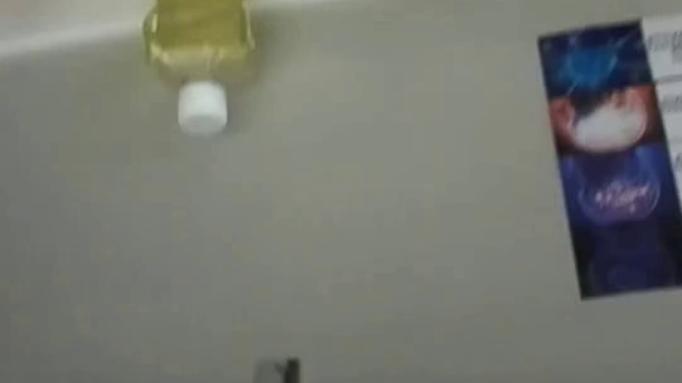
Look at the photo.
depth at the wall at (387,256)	56 centimetres.
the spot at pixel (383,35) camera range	62 centimetres.
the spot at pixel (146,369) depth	56 centimetres.
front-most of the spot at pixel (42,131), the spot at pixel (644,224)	The spot at pixel (644,224).
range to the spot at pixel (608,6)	60 centimetres.
